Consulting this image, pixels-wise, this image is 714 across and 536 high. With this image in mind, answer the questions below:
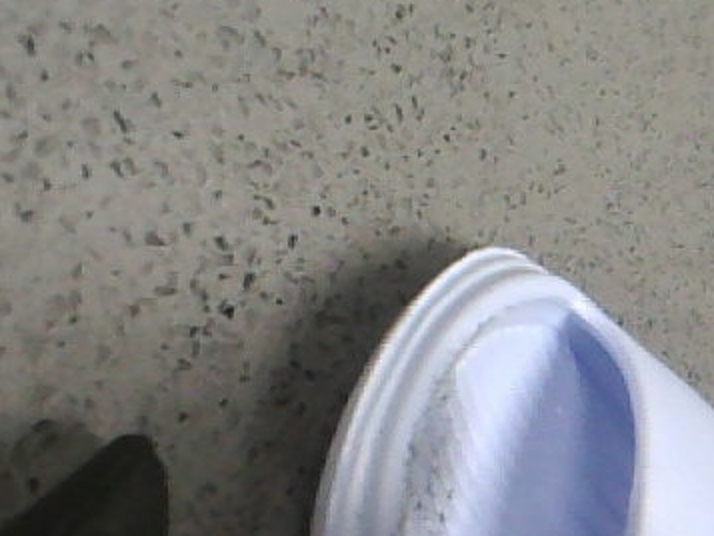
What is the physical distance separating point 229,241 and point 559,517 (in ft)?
0.258

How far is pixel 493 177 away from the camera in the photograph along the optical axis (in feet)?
0.714

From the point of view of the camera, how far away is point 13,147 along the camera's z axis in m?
0.136

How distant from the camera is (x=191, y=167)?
157 mm

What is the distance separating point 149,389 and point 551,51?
0.141 metres

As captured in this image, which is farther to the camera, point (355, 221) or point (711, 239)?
point (711, 239)

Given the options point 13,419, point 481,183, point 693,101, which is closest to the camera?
point 13,419

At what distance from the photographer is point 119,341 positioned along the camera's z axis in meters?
0.145

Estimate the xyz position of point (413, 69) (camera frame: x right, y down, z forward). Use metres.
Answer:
(0.011, -0.041, 0.200)

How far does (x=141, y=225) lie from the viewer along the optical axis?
149 mm

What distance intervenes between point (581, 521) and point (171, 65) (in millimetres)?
105

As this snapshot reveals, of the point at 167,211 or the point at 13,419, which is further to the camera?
the point at 167,211

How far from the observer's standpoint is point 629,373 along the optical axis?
0.183 m

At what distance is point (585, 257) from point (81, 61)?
140 millimetres

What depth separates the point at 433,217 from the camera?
0.657 feet

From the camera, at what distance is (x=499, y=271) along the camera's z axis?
6.77 inches

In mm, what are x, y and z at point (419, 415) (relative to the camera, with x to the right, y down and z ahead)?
(9, 21, 142)

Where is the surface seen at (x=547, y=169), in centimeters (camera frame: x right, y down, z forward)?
(4.6, -2.4, 23.5)

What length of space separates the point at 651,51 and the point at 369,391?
183mm

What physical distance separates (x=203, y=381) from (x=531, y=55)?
0.123 meters

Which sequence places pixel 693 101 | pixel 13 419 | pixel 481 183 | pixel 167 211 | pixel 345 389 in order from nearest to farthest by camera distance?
pixel 13 419
pixel 167 211
pixel 345 389
pixel 481 183
pixel 693 101

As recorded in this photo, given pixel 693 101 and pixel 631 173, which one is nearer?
pixel 631 173

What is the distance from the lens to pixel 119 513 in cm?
10.0
